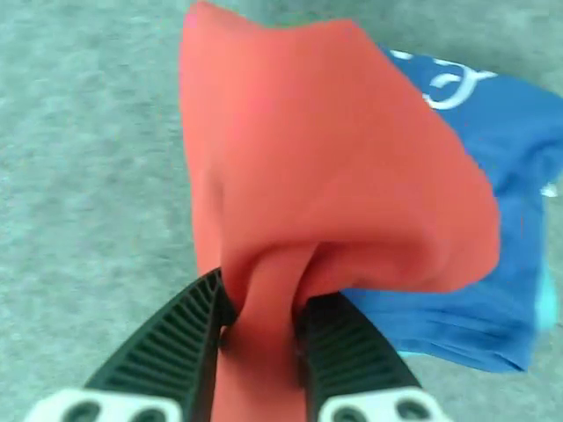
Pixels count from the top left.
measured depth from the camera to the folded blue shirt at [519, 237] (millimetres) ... 213
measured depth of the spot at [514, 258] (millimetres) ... 212
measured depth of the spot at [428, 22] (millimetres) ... 279
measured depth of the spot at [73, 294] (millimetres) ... 279
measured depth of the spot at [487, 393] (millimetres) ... 293
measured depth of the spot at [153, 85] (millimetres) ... 277
